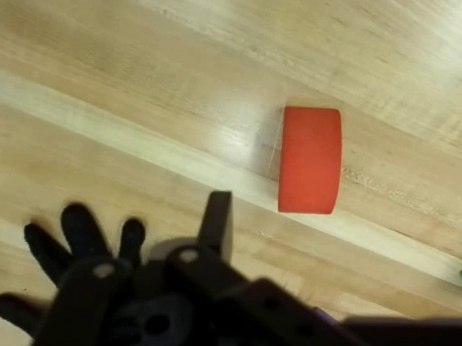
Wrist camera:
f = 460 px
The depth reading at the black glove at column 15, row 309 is 0.411 m.
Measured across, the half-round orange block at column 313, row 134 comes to 0.036 m.
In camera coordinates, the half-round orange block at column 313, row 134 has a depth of 0.285 m.
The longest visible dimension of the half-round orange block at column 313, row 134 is 0.067 m.
